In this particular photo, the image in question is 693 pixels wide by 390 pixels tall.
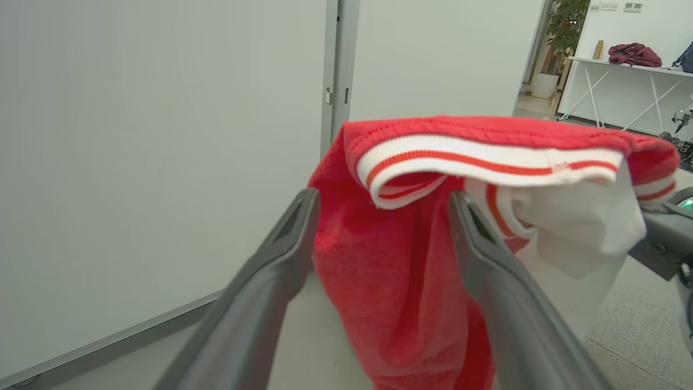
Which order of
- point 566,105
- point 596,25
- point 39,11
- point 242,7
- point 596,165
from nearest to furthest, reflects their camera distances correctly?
point 596,165 < point 39,11 < point 242,7 < point 596,25 < point 566,105

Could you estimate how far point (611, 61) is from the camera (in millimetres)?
3114

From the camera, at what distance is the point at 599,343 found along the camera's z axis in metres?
0.343

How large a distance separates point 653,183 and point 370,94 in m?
0.714

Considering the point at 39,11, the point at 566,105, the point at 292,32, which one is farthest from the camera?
the point at 566,105

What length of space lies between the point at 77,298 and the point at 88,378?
0.563ft

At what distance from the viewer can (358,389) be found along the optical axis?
62.2cm

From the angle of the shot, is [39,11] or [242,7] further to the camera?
[242,7]

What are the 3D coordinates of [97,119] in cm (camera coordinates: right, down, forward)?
(-35.0, -10.7, 47.3)

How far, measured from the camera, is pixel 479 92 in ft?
3.639

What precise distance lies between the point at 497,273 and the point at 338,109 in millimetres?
714

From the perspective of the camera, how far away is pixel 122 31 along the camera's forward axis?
1.474 ft

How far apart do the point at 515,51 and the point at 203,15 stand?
111.8 centimetres

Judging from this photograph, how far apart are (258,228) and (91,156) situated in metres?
0.326

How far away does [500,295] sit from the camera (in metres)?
0.069

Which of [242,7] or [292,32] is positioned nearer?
[242,7]

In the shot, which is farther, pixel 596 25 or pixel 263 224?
pixel 596 25

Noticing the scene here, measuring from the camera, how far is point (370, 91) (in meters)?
0.789

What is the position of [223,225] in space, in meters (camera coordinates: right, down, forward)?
(-0.242, 0.059, 0.672)

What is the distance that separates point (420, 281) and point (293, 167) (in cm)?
61.5

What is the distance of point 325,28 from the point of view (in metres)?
0.650

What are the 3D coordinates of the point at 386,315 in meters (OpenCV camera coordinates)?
(0.019, 0.054, 0.147)

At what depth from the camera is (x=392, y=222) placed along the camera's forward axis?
13.0 centimetres
